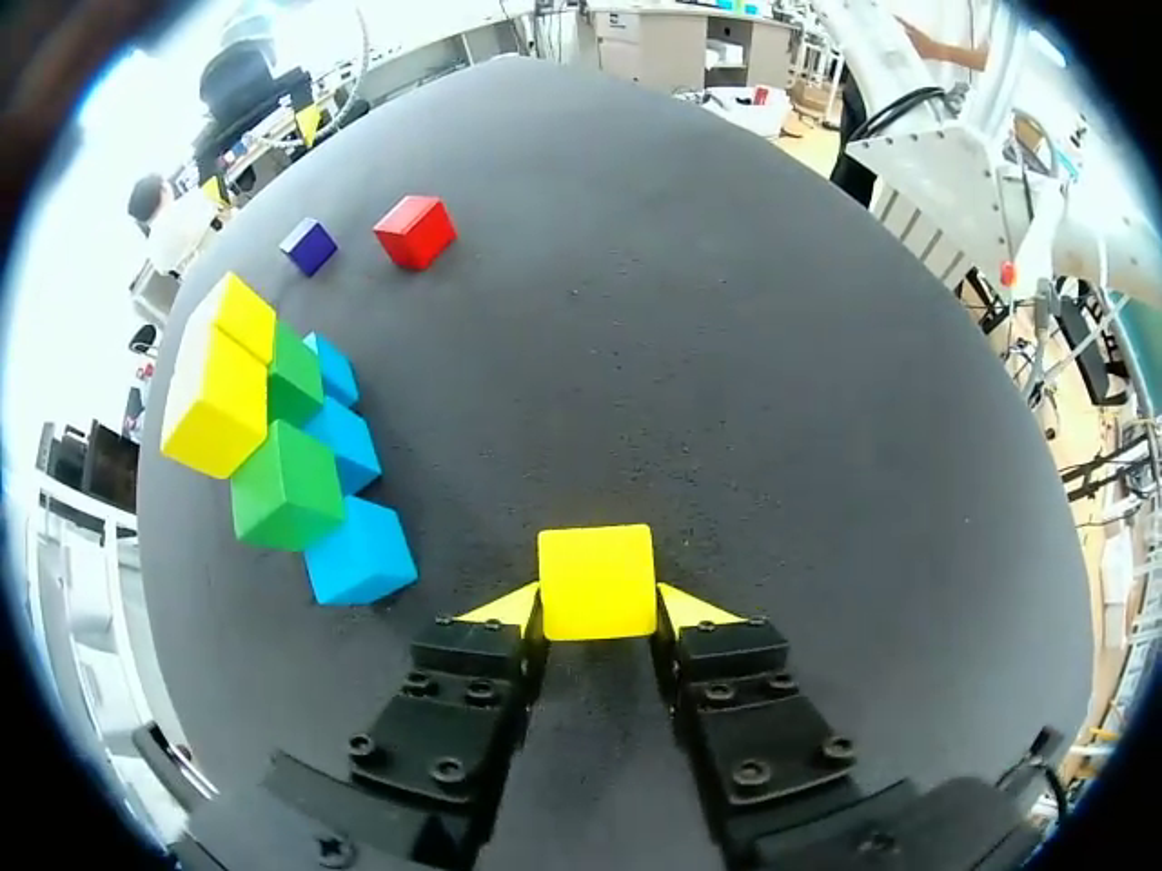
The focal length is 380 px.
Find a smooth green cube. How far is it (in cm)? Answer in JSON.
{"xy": [284, 490], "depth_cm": 8.1}
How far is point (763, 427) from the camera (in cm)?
14.0
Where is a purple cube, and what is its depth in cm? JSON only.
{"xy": [309, 245], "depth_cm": 18.3}
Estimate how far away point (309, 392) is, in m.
0.112
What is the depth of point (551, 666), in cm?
11.8
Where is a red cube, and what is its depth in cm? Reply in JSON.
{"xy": [413, 231], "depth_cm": 16.2}
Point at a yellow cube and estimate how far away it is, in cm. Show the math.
Position in the image: (600, 594)
Endpoints: (540, 587), (654, 579)
Span in the image = √((654 - 540)² + (587 - 579)²) = 114 px
Real span ≈ 3.0 cm
Distance = focal length · real span / span in the image = 380 · 3.0 / 114 = 10.0 cm
